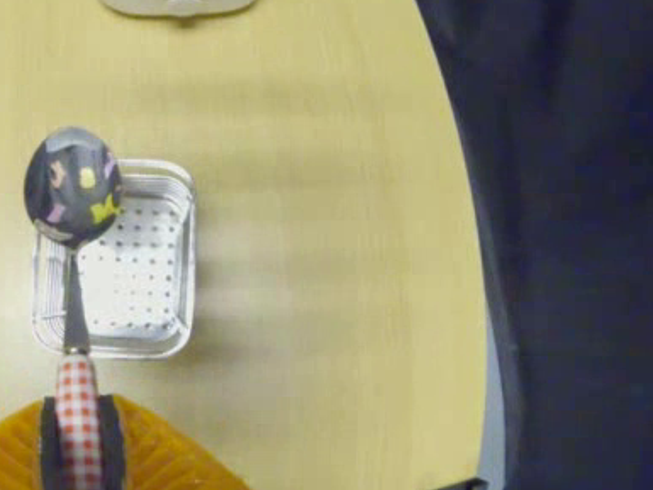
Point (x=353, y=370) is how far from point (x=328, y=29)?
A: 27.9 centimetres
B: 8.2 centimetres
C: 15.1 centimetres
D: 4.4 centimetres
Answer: A
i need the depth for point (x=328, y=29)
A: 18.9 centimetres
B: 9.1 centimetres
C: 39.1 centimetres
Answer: C
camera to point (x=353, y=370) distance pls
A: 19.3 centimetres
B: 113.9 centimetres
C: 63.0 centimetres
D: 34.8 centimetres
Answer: D
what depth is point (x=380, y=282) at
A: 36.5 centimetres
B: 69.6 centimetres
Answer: A
